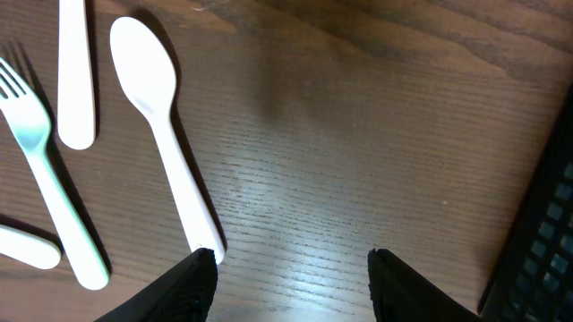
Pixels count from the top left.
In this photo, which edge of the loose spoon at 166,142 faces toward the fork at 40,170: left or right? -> left
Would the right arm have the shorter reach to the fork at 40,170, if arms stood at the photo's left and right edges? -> no
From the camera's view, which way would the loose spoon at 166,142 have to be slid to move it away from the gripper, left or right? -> left
